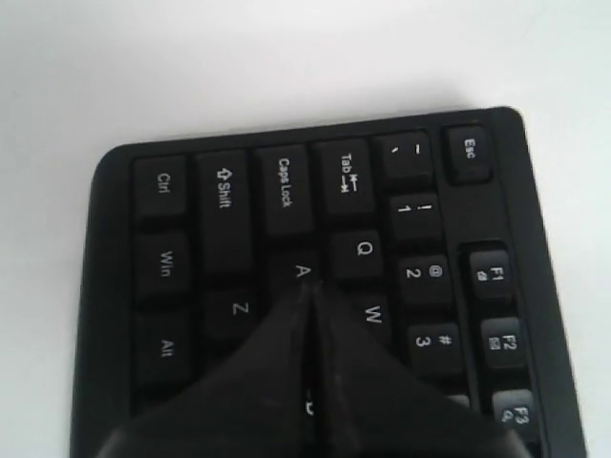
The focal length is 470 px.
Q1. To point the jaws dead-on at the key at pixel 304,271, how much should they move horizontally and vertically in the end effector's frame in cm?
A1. Shift 0.1 cm to the left and 0.8 cm up.

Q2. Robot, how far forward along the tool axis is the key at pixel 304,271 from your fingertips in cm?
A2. Roughly 2.2 cm ahead of the tips.

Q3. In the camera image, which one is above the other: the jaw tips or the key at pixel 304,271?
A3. The key at pixel 304,271 appears above the jaw tips in the camera image.

